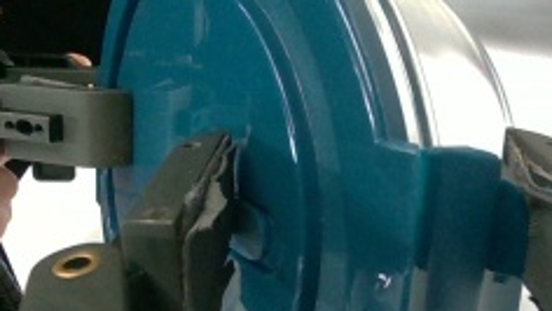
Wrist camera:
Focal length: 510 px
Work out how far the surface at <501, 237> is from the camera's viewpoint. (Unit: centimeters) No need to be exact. 8 centimeters
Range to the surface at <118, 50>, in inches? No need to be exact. 7 inches
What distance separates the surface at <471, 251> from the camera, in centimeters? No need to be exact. 7 centimeters
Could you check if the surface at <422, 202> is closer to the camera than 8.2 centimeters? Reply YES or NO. YES
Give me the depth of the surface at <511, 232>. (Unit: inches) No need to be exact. 3 inches
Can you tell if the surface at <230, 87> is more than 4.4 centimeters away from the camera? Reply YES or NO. YES
